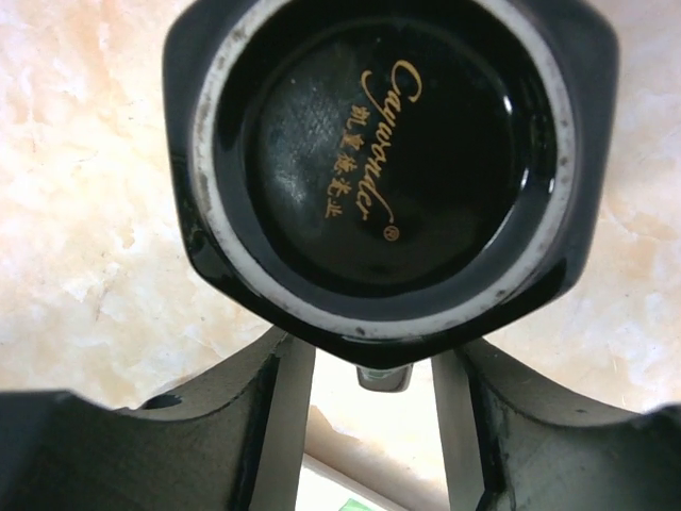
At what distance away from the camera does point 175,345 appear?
0.672ft

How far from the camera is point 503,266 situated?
0.068 meters

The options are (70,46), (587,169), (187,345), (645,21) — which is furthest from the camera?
(187,345)

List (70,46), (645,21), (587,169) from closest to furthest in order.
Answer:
(587,169), (645,21), (70,46)

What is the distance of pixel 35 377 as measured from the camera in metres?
0.222

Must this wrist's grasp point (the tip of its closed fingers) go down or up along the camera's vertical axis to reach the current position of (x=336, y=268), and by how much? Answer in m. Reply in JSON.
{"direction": "up", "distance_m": 0.017}

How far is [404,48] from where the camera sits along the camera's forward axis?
0.063m

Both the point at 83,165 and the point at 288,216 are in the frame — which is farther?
the point at 83,165

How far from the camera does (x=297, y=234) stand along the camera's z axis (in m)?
0.077

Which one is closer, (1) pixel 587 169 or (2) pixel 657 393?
(1) pixel 587 169

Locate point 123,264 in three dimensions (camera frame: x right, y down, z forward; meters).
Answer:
(-0.089, 0.004, 0.196)

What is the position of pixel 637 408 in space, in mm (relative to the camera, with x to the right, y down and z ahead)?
(124, 64, 182)

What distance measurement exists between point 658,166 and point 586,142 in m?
0.123

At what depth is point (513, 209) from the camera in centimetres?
6.7

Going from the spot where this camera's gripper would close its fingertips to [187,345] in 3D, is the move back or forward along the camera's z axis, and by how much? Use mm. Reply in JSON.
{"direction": "forward", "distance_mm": 55}

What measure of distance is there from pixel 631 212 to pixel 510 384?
0.376 feet

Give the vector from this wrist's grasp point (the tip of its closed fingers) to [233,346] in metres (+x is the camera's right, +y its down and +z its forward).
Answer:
(-0.056, 0.020, 0.052)

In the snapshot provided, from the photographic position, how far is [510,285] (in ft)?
0.222

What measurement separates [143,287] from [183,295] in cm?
1.8

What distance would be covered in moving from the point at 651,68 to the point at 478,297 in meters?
0.129

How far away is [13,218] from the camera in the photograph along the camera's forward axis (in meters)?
0.196

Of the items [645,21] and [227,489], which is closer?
[227,489]

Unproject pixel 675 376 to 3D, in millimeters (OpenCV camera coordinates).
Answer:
(135, 49, 175)

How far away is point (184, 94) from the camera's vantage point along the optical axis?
0.219 ft

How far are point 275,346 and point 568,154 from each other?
0.239 ft

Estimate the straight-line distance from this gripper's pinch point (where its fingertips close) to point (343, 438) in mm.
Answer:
87
